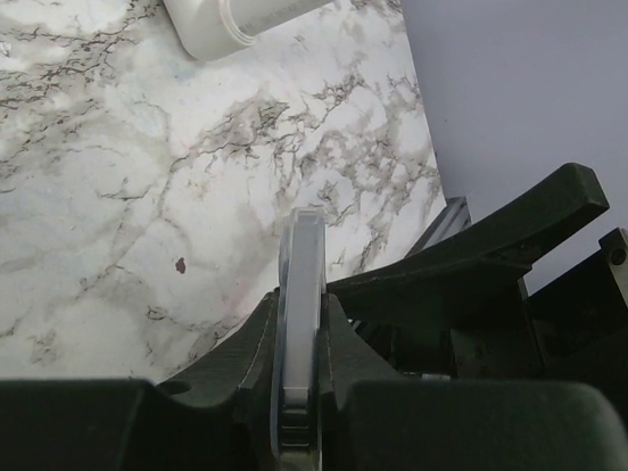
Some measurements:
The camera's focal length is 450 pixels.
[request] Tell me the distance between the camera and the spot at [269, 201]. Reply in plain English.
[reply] Roughly 13.6 inches from the viewpoint.
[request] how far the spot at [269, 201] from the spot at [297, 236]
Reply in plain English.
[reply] I get 8.7 inches.
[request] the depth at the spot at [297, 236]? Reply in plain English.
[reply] Somewhere near 5.0 inches.
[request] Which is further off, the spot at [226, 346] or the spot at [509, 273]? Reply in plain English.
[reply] My answer is the spot at [509, 273].
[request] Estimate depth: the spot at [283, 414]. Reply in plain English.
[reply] Depth: 3.8 inches.
